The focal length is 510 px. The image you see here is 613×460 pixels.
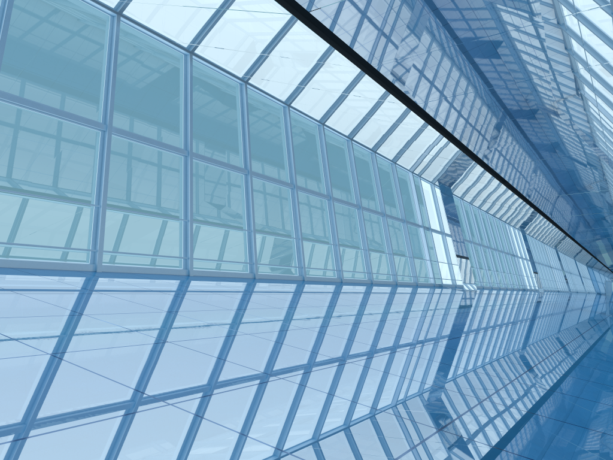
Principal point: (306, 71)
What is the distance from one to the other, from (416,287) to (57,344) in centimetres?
1601

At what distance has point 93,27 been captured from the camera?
2328 inches

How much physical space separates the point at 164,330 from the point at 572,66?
7078mm

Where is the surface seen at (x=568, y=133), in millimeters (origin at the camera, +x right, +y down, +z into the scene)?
(5905, 1395, 11427)

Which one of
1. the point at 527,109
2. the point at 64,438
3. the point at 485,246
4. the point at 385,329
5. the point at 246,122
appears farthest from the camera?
the point at 485,246

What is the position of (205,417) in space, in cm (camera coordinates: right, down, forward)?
(-46, 158, 232)

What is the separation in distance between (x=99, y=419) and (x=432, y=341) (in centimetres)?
444

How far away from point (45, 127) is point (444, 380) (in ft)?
199

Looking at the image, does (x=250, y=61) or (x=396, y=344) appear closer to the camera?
(x=396, y=344)

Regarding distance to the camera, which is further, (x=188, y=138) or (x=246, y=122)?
(x=246, y=122)

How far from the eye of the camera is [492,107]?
383 inches

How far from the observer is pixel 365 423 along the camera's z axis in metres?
2.57

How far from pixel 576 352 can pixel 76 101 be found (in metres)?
58.3

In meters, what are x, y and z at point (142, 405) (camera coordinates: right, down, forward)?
(-0.76, 1.55, 2.36)

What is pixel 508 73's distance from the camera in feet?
27.2

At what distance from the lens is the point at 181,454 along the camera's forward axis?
191 cm

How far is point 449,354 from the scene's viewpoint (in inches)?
196

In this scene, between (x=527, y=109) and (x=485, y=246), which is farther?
(x=485, y=246)

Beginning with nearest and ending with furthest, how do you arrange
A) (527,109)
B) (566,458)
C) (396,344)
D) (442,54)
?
(566,458)
(396,344)
(442,54)
(527,109)

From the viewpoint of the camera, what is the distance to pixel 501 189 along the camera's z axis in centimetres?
1801

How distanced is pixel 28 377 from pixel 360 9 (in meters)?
4.91

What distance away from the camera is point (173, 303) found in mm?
5574

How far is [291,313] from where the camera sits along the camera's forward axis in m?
6.20
